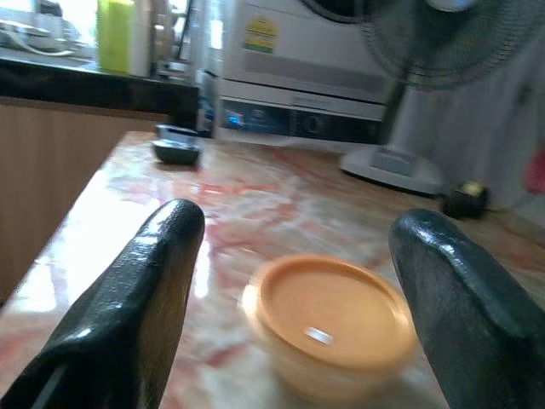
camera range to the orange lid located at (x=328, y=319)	24.8 centimetres
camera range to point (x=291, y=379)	23.6 centimetres
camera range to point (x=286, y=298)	26.2 centimetres
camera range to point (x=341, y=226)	51.1 centimetres
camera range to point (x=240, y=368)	24.7 centimetres
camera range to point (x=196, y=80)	102.1 centimetres
